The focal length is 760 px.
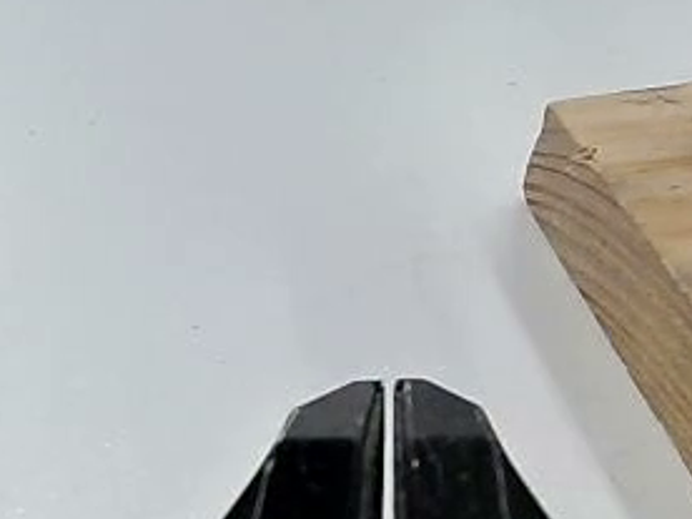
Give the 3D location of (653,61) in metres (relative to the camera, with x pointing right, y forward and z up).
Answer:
(0.085, 0.213, 0.054)

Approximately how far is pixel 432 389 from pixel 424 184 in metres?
0.093

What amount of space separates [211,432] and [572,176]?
3.37 inches

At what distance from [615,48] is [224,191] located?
0.392 ft

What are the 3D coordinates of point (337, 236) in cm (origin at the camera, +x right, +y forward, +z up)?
(-0.2, 16.3, 0.4)

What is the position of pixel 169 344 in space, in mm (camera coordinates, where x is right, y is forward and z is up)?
(-33, 143, -16)

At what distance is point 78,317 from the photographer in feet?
0.486

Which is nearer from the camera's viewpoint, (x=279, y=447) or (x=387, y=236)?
(x=279, y=447)

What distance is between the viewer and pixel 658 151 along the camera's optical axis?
14.9cm

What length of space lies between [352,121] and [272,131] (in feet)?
0.065

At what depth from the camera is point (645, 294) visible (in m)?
0.130

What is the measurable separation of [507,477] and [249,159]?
12.6cm

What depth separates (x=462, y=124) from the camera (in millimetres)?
192

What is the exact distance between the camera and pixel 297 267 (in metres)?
0.157

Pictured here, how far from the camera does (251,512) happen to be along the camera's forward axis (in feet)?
0.220

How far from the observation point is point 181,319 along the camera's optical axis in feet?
0.483

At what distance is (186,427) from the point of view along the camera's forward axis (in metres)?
0.129

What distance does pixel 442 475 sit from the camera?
0.232 ft

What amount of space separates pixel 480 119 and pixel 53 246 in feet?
0.340

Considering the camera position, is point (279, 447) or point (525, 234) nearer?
point (279, 447)
